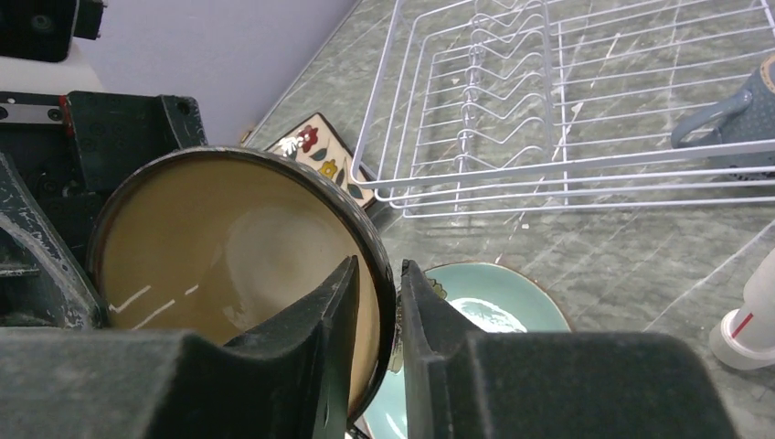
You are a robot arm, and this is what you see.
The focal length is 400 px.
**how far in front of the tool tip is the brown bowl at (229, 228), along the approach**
For the fingertips to be even with the brown bowl, the arm must advance 0.5 in.

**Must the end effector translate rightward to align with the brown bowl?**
No

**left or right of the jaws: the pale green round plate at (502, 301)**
The pale green round plate lies to the gripper's right.

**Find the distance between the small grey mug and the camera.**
The z-distance from the camera to the small grey mug is 11.3 in.

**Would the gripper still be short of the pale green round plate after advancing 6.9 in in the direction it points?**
No

